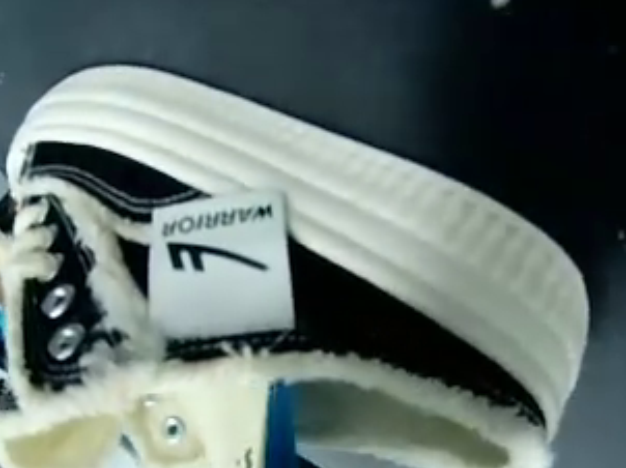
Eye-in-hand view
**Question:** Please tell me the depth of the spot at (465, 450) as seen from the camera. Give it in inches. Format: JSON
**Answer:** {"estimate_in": 4}

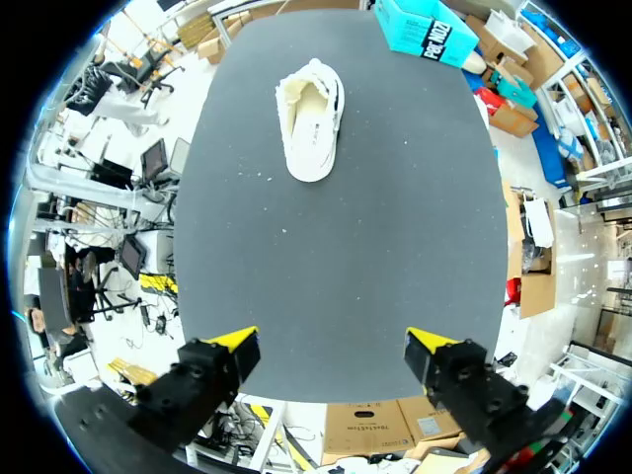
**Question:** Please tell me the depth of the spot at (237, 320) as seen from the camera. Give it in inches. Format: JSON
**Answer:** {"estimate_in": 13}

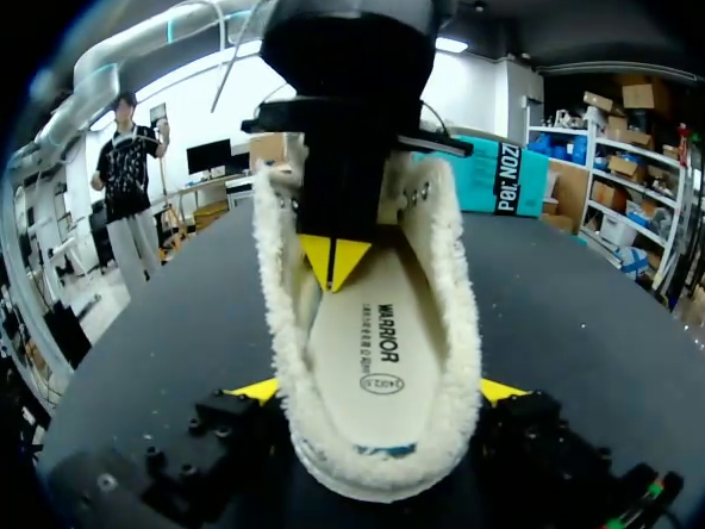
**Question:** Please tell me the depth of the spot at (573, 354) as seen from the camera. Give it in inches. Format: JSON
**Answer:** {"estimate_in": 4}

